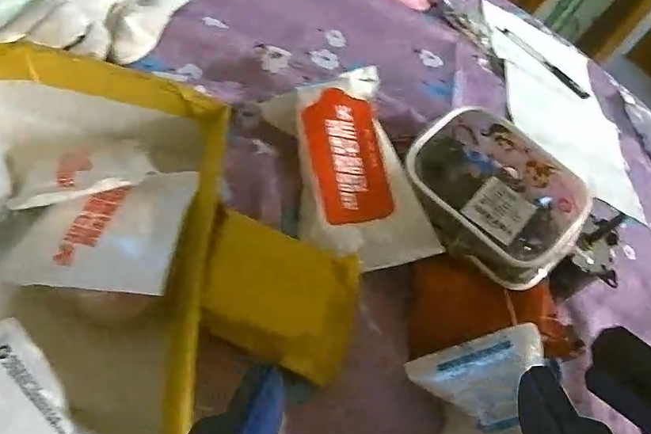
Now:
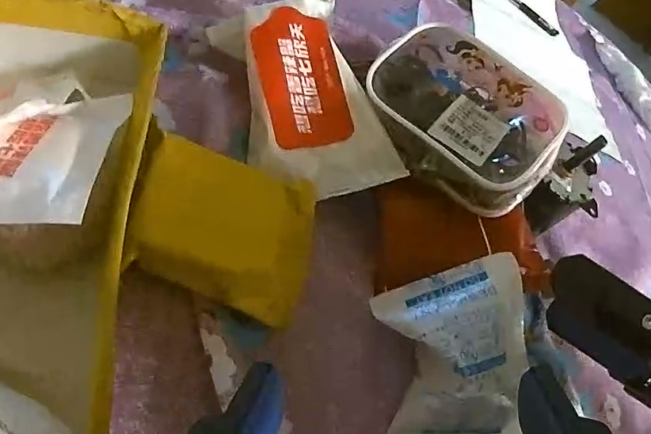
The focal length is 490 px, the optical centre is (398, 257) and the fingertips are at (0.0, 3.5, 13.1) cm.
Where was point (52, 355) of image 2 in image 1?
[129, 404]
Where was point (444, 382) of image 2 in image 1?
out of view
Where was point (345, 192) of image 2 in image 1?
[386, 266]
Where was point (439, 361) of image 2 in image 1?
[465, 420]
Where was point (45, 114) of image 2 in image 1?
[120, 187]
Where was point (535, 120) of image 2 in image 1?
[560, 201]
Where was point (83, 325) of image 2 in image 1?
[156, 380]
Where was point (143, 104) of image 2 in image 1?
[209, 182]
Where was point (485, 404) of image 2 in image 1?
out of view
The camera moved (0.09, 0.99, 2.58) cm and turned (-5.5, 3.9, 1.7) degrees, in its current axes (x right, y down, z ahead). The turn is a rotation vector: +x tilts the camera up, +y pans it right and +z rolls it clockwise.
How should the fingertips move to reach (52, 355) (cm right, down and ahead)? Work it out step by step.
In image 1: (129, 404)
Lens distortion: too large to triangulate
Depth by eye ≈ 12.5 cm
Right of the camera ≈ -11.0 cm
Down from the camera ≈ 3.1 cm
From the fingertips = (right, down, depth) − fingertips = (-11.0, 3.1, 12.5) − (0.0, 3.5, 13.1) = (-11.0, -0.4, -0.6) cm
Between the fingers? no
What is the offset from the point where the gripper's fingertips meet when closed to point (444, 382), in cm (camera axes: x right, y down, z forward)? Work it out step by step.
In image 1: out of view, so can't triangulate
Depth by eye ≈ 18.6 cm
Right of the camera = (x − centre x) × depth / focal length = (444 − 398) × 18.6 / 490 = 1.7 cm
Down from the camera = (y − centre y) × depth / focal length = (382 − 257) × 18.6 / 490 = 4.7 cm
From the fingertips = (right, down, depth) − fingertips = (1.7, 4.7, 18.6) − (0.0, 3.5, 13.1) = (1.7, 1.2, 5.5) cm
Between the fingers? no
